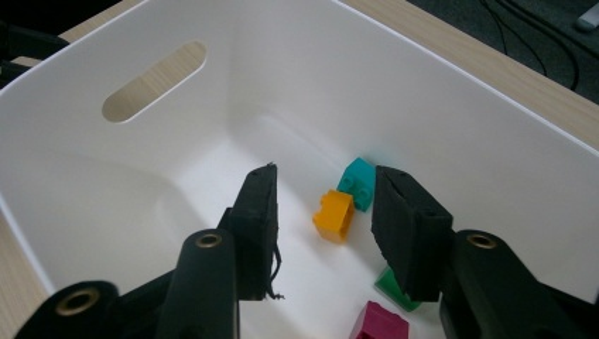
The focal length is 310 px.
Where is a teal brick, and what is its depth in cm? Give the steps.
Pixel: (358, 182)
Edges: (353, 196), (369, 163)
Size in pixels = √((369 - 353)² + (196 - 163)²) = 37 px
True size ≈ 3.0 cm
Distance = focal length × true size / size in pixels = 310 × 3.0 / 37 = 25.1 cm
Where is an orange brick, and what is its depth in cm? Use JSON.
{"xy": [335, 215], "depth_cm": 22.7}
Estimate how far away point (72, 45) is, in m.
0.161
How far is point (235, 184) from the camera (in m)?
0.280
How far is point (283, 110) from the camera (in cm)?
29.3
